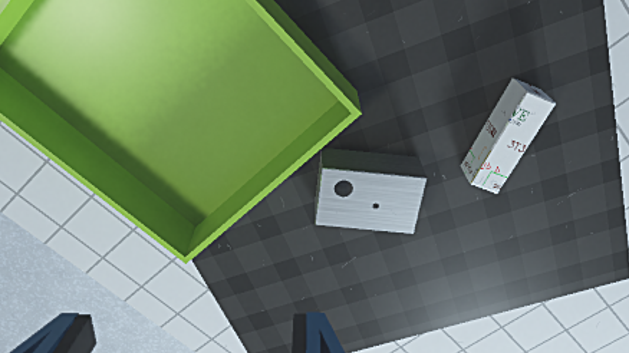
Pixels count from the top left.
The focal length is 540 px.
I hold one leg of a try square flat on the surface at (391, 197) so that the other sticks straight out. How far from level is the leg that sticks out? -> 90°.
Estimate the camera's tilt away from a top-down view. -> 27°.
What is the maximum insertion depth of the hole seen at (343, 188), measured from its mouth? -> 1.5 cm.
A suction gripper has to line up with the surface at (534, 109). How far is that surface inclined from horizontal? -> 0°.
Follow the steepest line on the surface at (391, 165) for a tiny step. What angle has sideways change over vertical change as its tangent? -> 0°.
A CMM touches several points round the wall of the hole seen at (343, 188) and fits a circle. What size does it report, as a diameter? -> 1.2 cm.
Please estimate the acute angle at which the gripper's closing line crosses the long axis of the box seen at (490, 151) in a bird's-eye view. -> 68°.
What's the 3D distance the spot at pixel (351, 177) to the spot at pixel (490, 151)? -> 8.6 cm.
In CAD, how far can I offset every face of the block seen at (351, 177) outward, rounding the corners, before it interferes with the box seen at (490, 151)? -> 2.9 cm.
